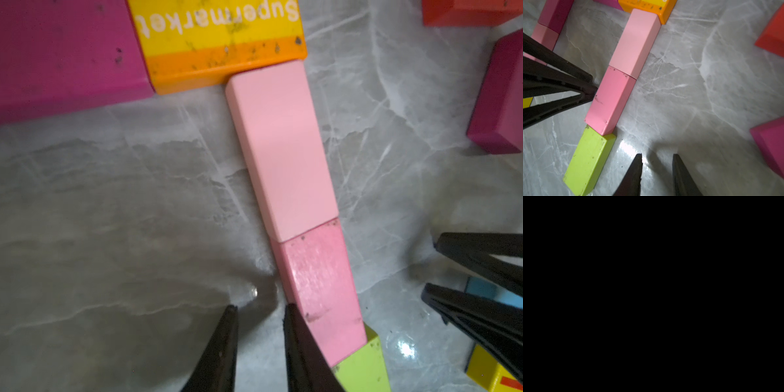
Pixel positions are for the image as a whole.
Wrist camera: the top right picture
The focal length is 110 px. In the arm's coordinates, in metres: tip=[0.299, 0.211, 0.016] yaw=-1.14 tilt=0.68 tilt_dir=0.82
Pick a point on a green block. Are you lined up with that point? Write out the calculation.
Green block: at (589, 159)
Going straight down, the gripper lands at: (660, 157)
Offset right in the picture ≈ -0.067 m
Offset up in the picture ≈ -0.004 m
Picture right, in the arm's axes = (cos(yaw), sin(yaw)) = (cos(-1.14), sin(-1.14)) = (0.418, -0.909)
Picture up, in the arm's axes = (-sin(yaw), cos(yaw)) = (0.909, 0.418)
Move = offset right * picture right + offset up * picture up = -0.067 * (0.418, -0.909) + (-0.004) * (0.909, 0.418) = (-0.032, 0.059) m
Target = tip + move = (0.299, 0.211) + (-0.032, 0.059) = (0.267, 0.270) m
Length of the move = sqrt((-0.032)^2 + 0.059^2) = 0.067 m
Lined up (within 0.02 m)? 0.067 >= 0.02, so no
